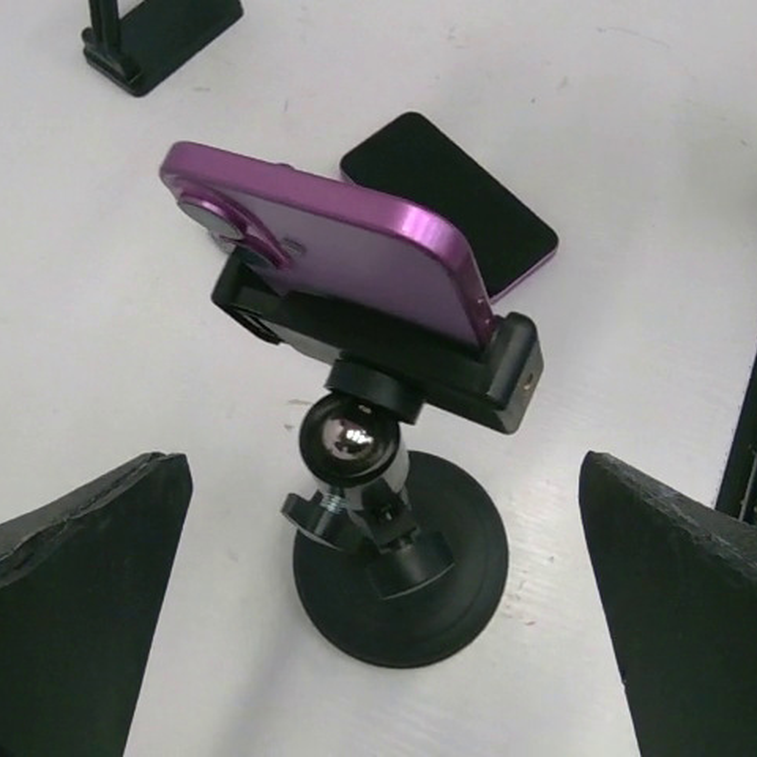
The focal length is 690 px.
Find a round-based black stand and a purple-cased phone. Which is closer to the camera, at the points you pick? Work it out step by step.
Round-based black stand: pixel (402, 631), depth ≈ 34.1 cm
Purple-cased phone: pixel (341, 243), depth ≈ 13.7 cm
Compare the depths: 13.7 < 34.1
Closer to the camera: purple-cased phone
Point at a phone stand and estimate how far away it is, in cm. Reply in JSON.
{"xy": [402, 536], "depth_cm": 22.5}
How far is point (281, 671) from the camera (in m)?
0.351
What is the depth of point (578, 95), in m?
0.474
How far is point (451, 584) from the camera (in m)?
0.347
